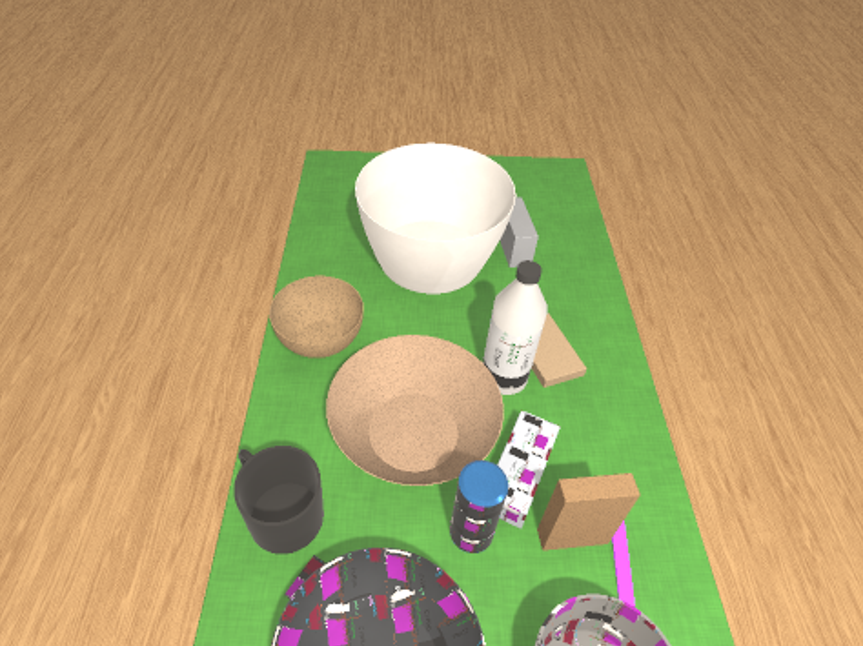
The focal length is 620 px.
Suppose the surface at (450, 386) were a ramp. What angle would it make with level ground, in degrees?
50
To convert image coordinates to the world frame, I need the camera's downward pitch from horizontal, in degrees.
49
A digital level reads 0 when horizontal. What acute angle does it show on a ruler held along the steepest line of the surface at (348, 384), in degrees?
55
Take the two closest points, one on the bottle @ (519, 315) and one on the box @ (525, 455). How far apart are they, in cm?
5.2
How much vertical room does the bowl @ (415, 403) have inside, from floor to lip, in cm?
6.8
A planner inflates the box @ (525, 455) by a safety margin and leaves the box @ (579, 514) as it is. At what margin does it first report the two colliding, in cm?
1.7
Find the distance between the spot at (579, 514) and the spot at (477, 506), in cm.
11.9
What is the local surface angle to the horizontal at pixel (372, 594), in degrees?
45
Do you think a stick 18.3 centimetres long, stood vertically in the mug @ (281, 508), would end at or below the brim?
No.
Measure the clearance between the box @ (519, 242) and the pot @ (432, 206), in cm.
1.9
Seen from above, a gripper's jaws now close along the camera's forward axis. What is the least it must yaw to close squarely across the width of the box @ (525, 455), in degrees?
65
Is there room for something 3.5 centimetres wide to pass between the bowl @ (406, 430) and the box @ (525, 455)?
No.
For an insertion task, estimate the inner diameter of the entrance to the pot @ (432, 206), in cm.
25.0
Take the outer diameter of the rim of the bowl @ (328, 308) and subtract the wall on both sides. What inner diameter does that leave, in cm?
13.3
